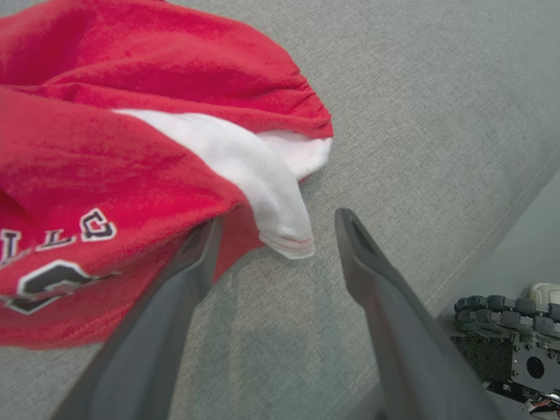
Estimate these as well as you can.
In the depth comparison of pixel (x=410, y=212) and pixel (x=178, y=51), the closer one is pixel (x=178, y=51).
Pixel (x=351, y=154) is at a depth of 17.8 cm.
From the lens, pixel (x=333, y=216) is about 16.2 cm away.
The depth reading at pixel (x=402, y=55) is 21.0 cm.
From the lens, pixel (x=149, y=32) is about 12.7 cm away.
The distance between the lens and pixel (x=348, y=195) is 16.9 cm.
